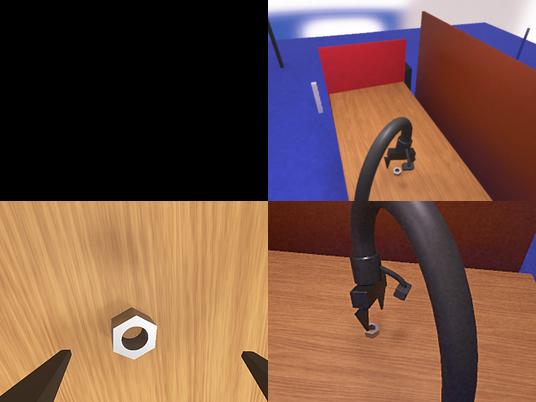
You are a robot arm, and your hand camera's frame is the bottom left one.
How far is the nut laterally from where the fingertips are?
left by 11 millimetres
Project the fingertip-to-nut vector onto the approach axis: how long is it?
46 millimetres
